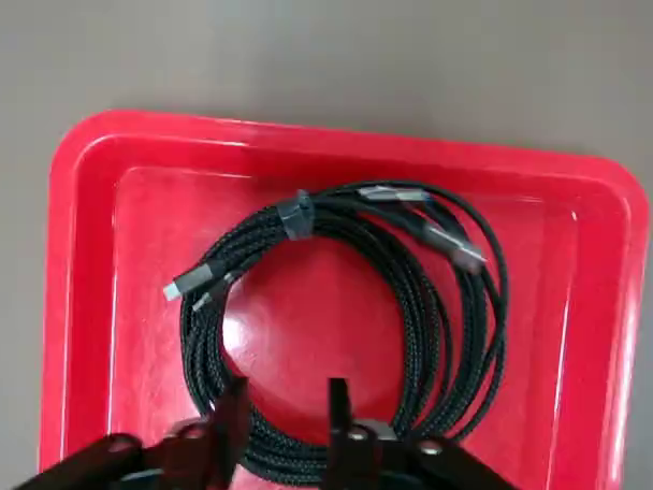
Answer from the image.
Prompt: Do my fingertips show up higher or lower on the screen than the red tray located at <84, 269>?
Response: lower

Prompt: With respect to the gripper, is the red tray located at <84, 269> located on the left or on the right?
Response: left

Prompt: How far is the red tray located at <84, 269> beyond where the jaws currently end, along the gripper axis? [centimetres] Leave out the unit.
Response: 7.5

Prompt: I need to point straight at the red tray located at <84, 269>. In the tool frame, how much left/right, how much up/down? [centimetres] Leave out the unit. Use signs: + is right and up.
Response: (-11.8, 3.8)

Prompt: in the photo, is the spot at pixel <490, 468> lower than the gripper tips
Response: yes

